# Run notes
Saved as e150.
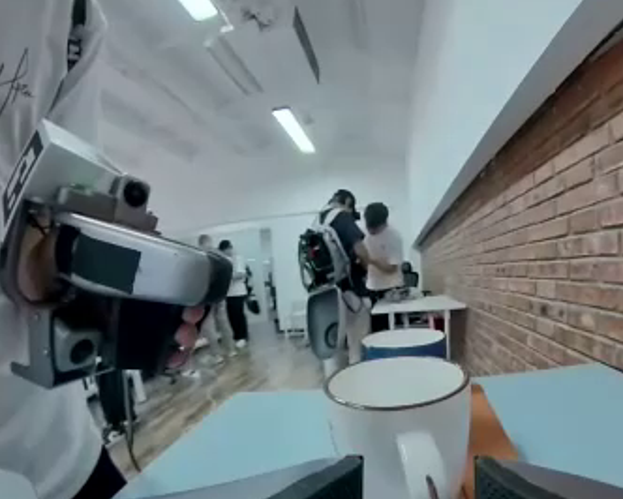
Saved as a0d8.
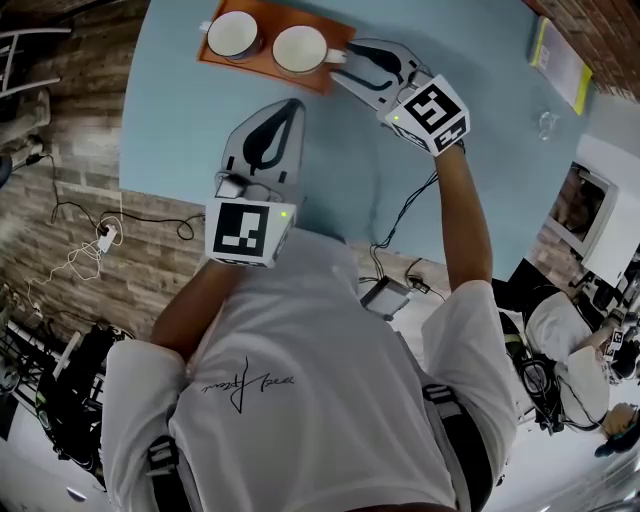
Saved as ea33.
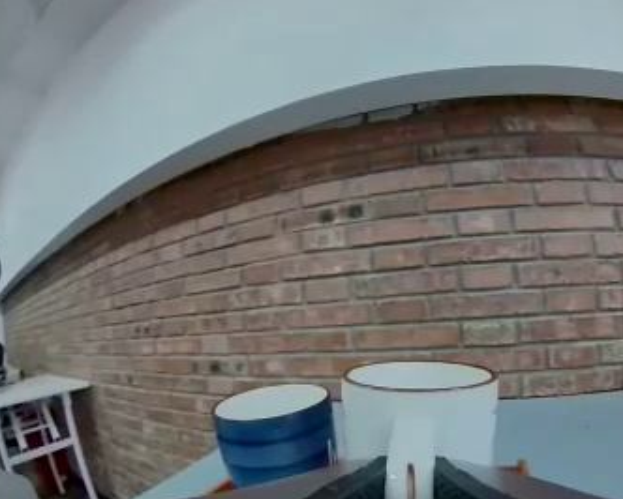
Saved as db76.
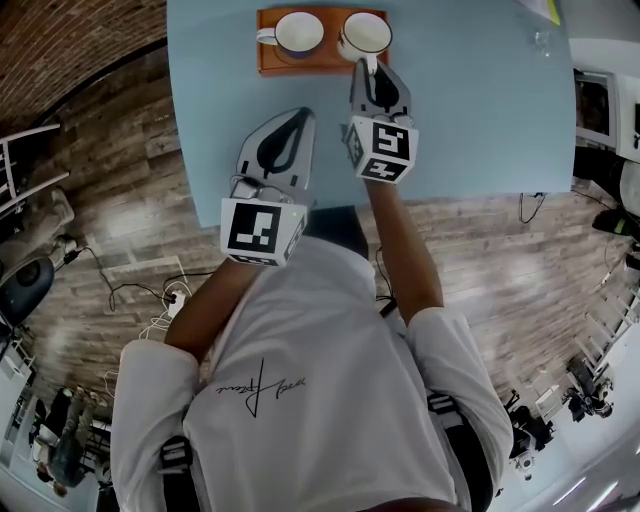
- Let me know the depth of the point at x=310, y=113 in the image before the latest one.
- 0.66 m
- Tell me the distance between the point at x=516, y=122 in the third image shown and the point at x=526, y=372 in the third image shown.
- 0.55 m
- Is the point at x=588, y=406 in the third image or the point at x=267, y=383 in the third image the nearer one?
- the point at x=588, y=406 in the third image
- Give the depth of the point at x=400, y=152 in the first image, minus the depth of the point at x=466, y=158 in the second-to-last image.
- 3.72 m
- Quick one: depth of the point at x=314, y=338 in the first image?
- 1.83 m
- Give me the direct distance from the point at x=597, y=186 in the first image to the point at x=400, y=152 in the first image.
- 4.16 m
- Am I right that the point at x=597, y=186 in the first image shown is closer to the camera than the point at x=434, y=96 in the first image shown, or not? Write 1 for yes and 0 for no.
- 1
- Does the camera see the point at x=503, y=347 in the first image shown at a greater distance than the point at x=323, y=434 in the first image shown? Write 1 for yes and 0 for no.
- 1
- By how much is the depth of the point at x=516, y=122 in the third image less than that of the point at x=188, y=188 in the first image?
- 4.24 m
